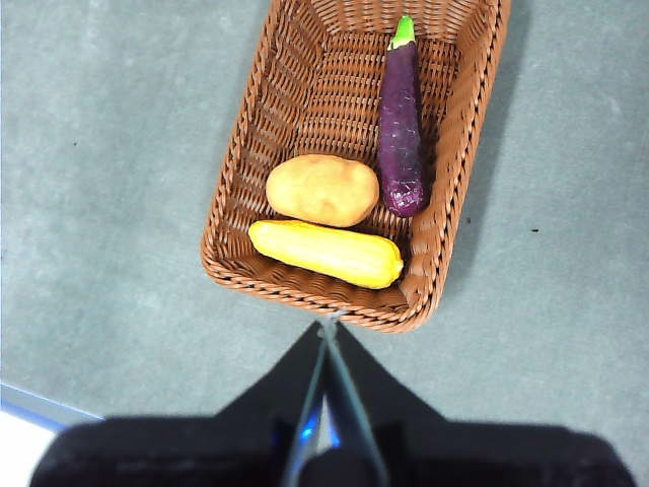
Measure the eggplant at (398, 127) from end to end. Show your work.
Actual size ≈ 15.5 cm
Endpoints: (393, 37), (404, 216)
Size in the image = sqrt((404 - 393)^2 + (216 - 37)^2) = 179 px
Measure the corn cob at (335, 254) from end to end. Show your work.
Actual size ≈ 12.6 cm
Endpoints: (251, 238), (402, 267)
Size in the image = sqrt((402 - 251)^2 + (267 - 238)^2) = 154 px
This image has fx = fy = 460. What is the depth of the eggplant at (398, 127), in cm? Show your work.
Depth = focal length * actual size / size in the image = 460 * 15.5 / 179 = 39.8 cm
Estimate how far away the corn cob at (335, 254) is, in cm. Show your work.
Depth = focal length * actual size / size in the image = 460 * 12.6 / 154 = 37.6 cm
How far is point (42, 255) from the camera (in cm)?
46.4
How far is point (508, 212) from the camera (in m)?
0.385
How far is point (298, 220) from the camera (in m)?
0.380
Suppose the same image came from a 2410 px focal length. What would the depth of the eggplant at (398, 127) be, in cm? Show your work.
Depth = focal length * actual size / size in the image = 2410 * 15.5 / 179 = 208.7 cm
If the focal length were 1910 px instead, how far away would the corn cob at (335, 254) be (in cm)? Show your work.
Depth = focal length * actual size / size in the image = 1910 * 12.6 / 154 = 156.3 cm
